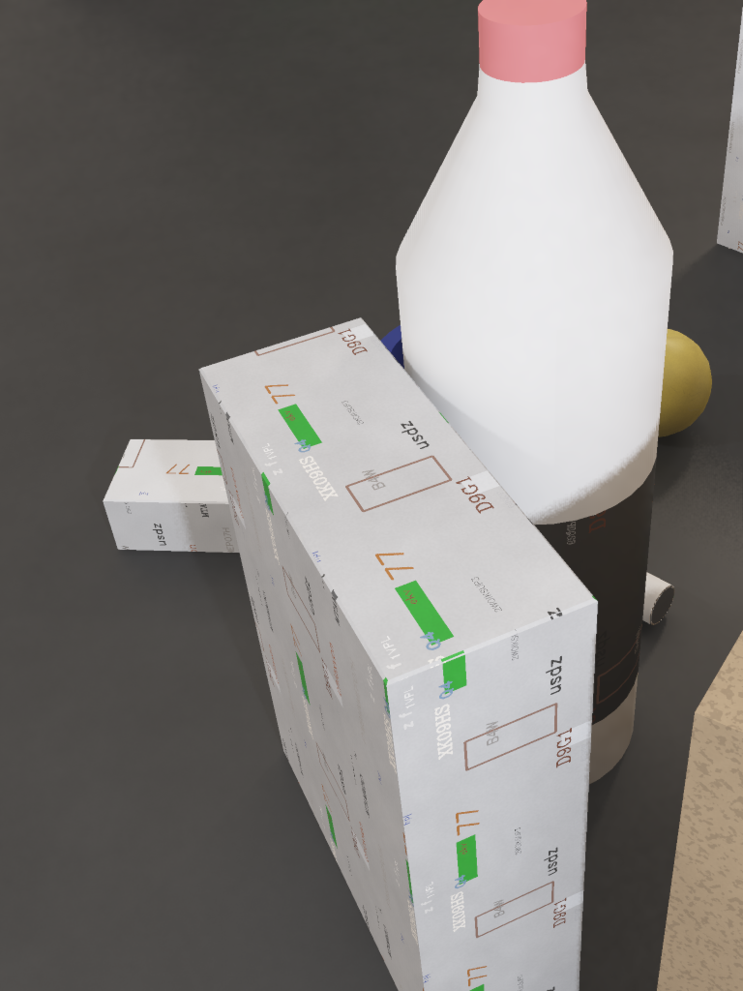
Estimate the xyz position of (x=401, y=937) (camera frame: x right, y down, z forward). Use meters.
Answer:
(0.010, 0.145, 0.399)

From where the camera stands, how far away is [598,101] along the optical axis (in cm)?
101.3

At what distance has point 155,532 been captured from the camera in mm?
633

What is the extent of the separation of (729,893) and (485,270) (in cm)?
18.2

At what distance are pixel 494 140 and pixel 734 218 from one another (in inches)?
19.96

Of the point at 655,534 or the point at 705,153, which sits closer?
the point at 655,534

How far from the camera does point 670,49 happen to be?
42.53 inches

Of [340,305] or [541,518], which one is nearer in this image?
[541,518]

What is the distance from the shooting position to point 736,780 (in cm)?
26.8

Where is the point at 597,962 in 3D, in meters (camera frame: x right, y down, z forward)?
(0.084, 0.174, 0.451)

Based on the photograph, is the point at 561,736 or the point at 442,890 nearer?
the point at 561,736

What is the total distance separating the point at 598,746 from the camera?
49.6 cm

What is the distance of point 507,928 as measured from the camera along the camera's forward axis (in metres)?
0.390

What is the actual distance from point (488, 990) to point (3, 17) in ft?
3.950

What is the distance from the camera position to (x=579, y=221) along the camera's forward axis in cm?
34.9

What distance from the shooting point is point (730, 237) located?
81.4cm

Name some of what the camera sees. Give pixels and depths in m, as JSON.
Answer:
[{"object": "bottle", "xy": [549, 322], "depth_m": 0.355}]
